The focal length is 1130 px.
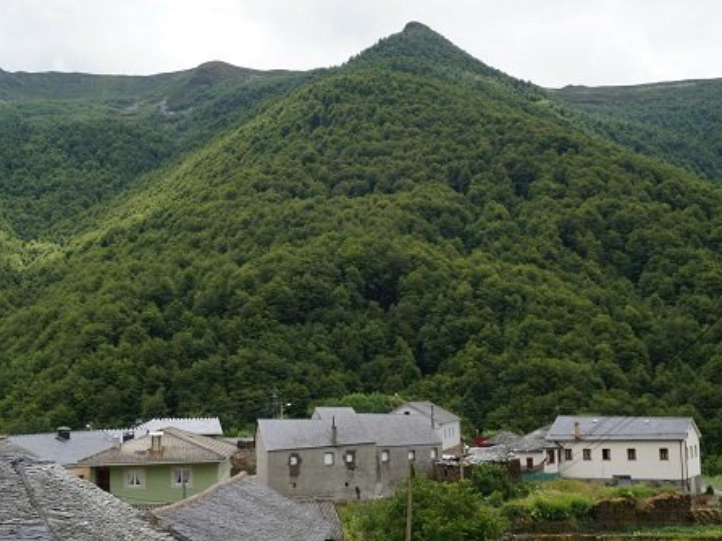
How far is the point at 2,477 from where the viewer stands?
12.2 m

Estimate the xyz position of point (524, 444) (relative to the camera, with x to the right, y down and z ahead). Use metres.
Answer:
(8.91, 9.53, 61.71)

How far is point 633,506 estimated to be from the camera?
47.9 meters

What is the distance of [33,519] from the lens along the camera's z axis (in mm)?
11165

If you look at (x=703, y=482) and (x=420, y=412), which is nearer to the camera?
(x=703, y=482)

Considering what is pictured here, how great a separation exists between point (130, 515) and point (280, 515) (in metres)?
10.7

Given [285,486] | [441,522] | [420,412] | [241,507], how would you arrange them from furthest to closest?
[420,412]
[285,486]
[441,522]
[241,507]

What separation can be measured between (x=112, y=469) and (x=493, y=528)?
16.1 m

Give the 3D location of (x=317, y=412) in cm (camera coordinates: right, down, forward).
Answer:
(-228, 744, 5917)

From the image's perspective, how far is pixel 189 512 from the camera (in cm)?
2053

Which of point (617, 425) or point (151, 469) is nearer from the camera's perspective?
point (151, 469)

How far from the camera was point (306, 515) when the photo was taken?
87.2 feet

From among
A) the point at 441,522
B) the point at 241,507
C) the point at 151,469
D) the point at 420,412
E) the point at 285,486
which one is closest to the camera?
the point at 241,507

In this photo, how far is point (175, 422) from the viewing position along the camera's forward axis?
60.0 meters

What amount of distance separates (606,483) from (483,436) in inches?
856

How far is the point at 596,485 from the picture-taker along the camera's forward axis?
55661 mm

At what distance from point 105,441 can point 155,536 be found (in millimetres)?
34419

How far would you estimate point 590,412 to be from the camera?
79.5m

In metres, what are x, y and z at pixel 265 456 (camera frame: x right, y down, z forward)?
(-4.39, 8.57, 52.15)

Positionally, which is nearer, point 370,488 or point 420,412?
point 370,488

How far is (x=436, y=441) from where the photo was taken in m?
59.1

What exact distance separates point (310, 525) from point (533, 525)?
70.9 ft

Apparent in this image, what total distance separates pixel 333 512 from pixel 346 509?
1528 centimetres
